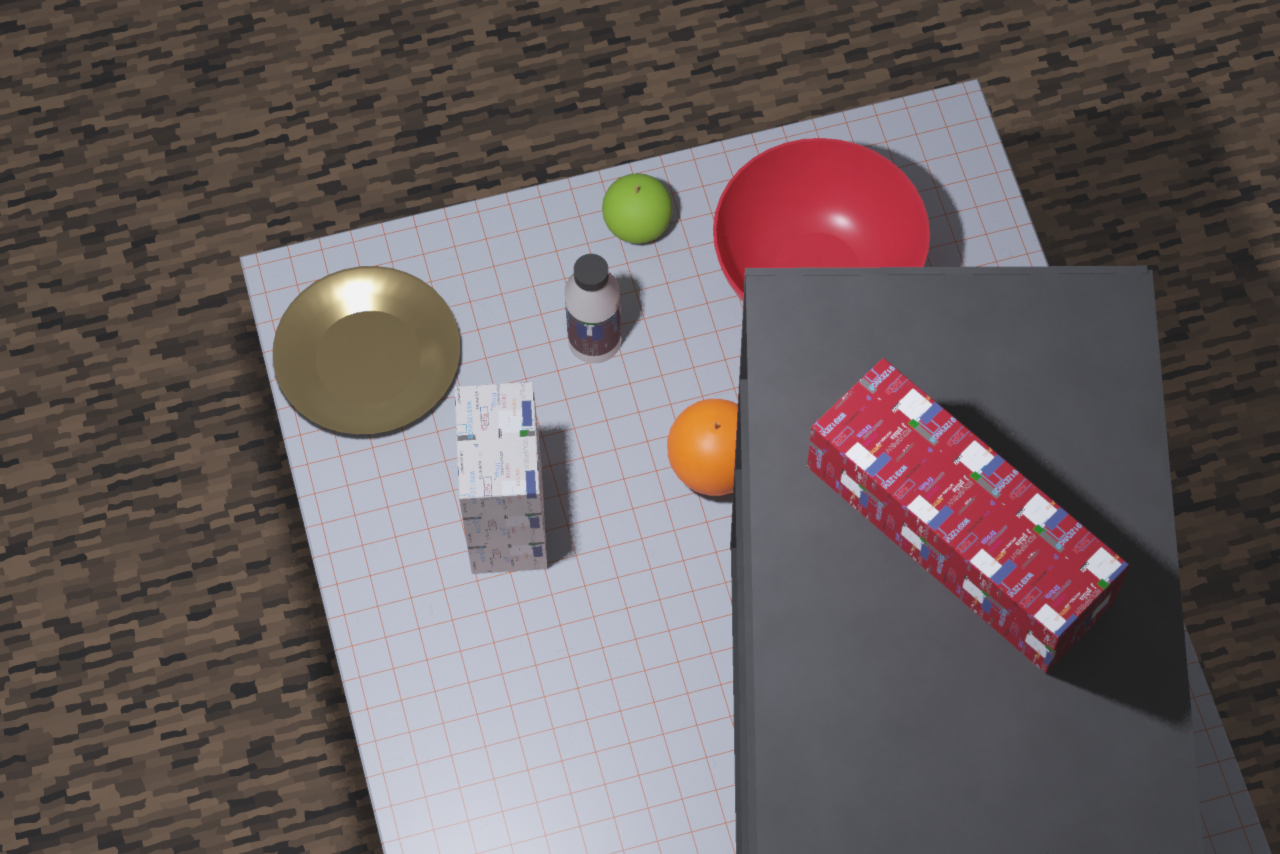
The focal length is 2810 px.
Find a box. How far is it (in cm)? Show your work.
Pixel: (500, 477)
Opposite edges: (458, 480), (541, 475)
Span in pixels = sqrt((541 - 458)^2 + (480 - 475)^2) = 83 px
True span: about 6.7 cm
Distance from the camera = focal length * true span / span in pixels = 2810 * 6.7 / 83 = 226.8 cm
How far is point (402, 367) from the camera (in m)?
2.496
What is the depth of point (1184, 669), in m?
1.839
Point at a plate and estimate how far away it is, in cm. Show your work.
Pixel: (366, 350)
Opposite edges: (273, 350), (459, 350)
Span in pixels = 459 - 273 = 186 px
True span: about 16.5 cm
Distance from the camera = focal length * true span / span in pixels = 2810 * 16.5 / 186 = 249.3 cm
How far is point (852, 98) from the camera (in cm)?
334.2
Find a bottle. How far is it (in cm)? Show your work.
Pixel: (593, 310)
Opposite edges: (566, 309), (619, 307)
Span in pixels = sqrt((619 - 566)^2 + (309 - 307)^2) = 53 px
True span: about 4.6 cm
Distance from the camera = focal length * true span / span in pixels = 2810 * 4.6 / 53 = 243.9 cm
